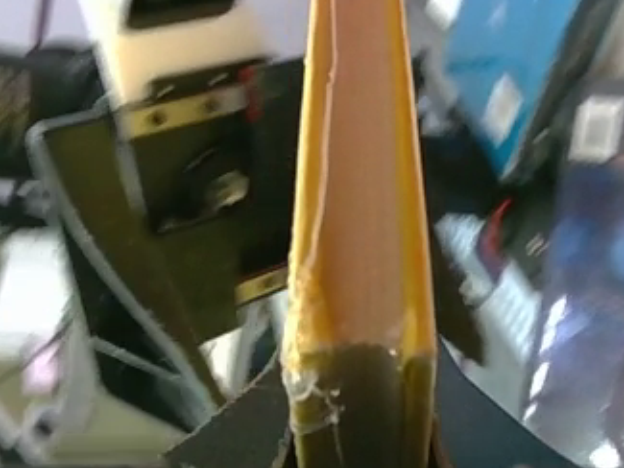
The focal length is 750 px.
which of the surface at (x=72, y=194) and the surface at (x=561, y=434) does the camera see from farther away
The surface at (x=561, y=434).
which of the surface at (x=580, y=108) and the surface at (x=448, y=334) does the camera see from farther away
The surface at (x=580, y=108).
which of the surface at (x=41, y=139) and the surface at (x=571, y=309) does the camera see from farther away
The surface at (x=571, y=309).
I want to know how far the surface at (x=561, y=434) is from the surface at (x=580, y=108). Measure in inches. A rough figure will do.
They're about 7 inches apart.
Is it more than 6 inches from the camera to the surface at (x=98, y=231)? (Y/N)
Y
